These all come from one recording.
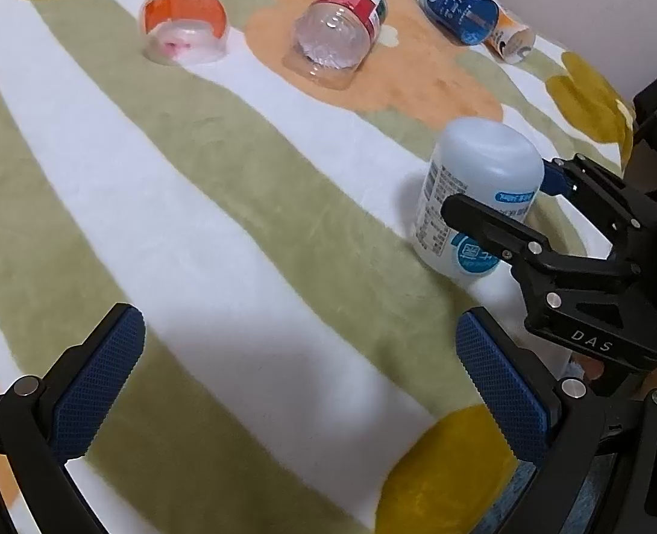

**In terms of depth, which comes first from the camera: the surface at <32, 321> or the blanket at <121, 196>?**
The surface at <32, 321>.

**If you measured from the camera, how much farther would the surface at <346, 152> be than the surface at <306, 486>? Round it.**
0.07 m.

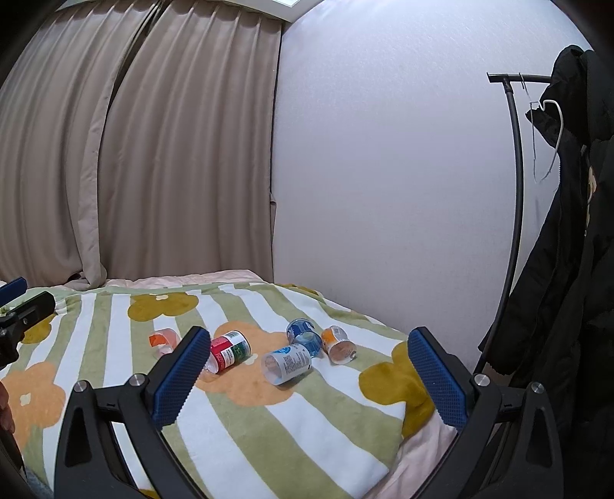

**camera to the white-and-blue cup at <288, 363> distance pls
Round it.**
0.37 m.

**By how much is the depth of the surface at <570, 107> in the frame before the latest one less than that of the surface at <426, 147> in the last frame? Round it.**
0.24 m.

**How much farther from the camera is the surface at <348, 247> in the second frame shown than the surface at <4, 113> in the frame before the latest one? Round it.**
0.75 m.

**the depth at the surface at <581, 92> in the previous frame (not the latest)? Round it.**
0.38 m.

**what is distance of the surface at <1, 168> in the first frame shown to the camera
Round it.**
0.16 m.

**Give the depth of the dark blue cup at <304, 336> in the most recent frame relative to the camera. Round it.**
0.47 m.

